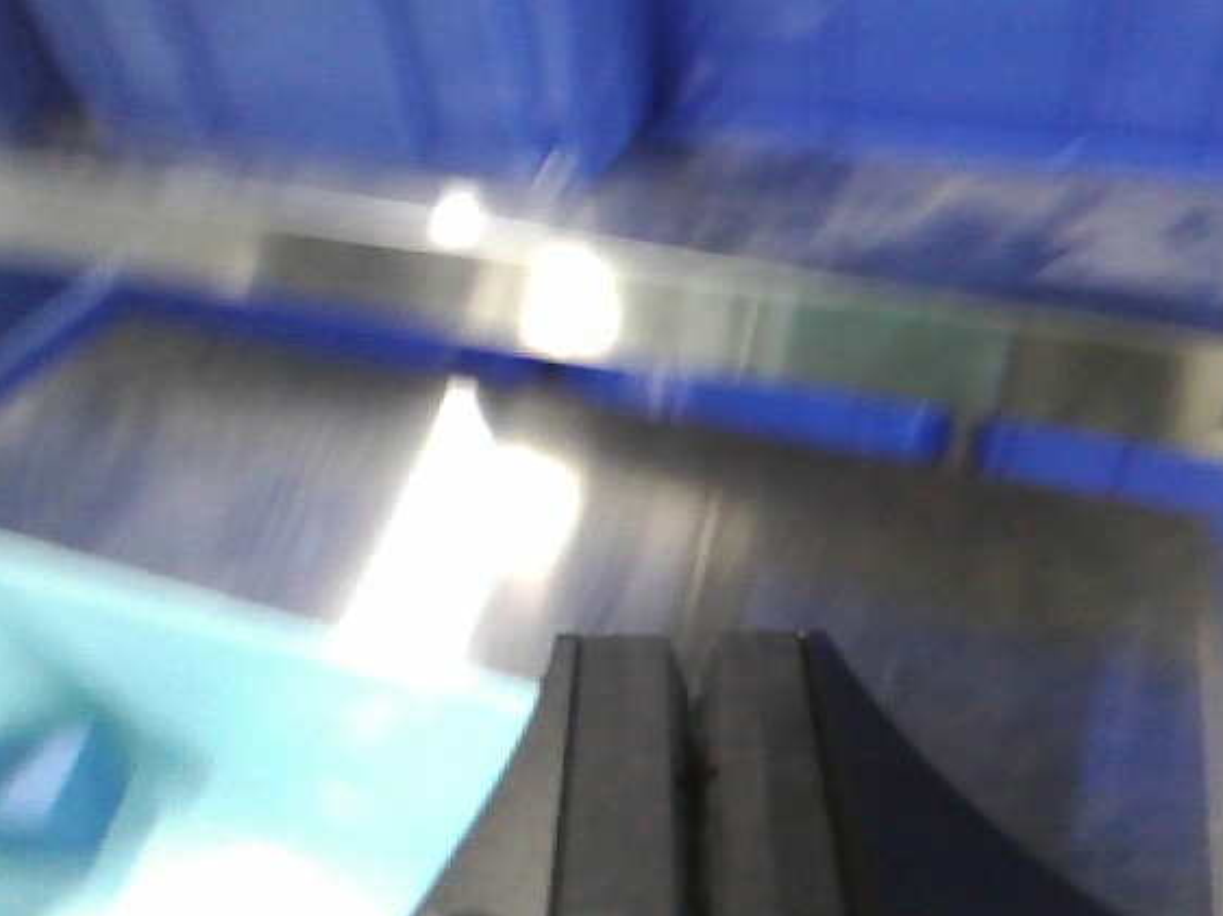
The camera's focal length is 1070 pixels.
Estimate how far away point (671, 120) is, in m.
0.62
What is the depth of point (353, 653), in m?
0.33
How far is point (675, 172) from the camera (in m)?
0.60
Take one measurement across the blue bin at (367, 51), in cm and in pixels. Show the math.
Actual span ≈ 33.3 cm
Endpoints: (57, 51), (647, 51)
Span in pixels = 647 − 57 = 590 px
